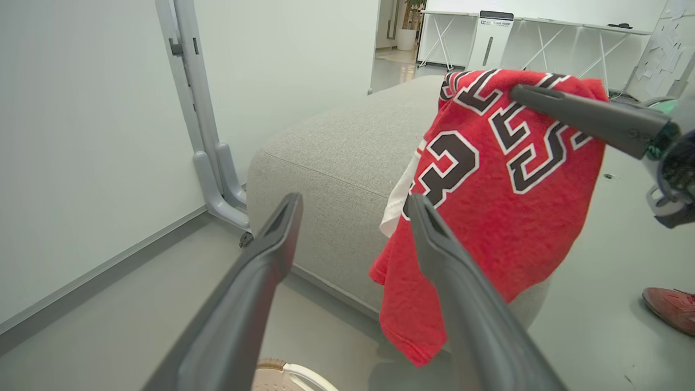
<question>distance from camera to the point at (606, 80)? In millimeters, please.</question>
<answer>Approx. 2490 millimeters</answer>
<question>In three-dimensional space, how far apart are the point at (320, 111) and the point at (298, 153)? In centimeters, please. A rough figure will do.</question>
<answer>Approx. 63 centimeters</answer>
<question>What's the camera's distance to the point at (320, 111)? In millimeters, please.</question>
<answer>Approx. 1051 millimeters</answer>
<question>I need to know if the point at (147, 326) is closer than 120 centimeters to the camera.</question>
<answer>Yep</answer>
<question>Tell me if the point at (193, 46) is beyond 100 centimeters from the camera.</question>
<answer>Nope</answer>
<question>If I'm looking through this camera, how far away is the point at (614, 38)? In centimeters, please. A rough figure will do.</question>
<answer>Approx. 237 centimeters</answer>
